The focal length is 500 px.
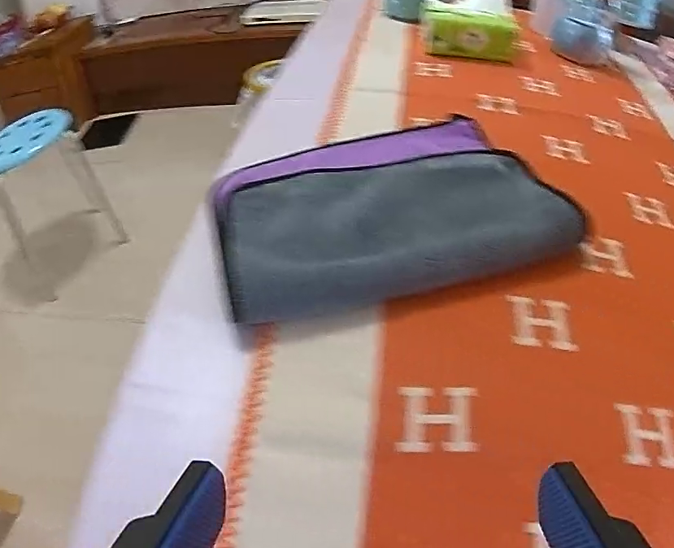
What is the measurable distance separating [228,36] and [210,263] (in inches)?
73.01

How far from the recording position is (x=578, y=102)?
1.987 feet

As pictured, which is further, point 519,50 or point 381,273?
point 519,50

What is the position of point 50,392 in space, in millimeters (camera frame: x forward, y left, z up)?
(1182, 793, -295)

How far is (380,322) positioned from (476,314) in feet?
0.232

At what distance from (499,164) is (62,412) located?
1205 millimetres

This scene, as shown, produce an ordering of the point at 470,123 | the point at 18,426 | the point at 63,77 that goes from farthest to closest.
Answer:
the point at 63,77, the point at 18,426, the point at 470,123

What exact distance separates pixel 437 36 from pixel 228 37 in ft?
5.013

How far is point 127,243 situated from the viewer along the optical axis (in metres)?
1.560

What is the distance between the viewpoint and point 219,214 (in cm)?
42.6

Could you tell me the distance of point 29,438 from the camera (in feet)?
3.568

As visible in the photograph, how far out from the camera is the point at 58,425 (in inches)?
43.97

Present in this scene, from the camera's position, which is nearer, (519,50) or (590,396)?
(590,396)

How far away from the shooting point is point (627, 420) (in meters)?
0.286

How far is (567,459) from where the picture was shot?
0.888ft

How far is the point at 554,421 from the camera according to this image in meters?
0.290

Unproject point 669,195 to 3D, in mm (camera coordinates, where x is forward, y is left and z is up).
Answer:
(466, -366, 100)
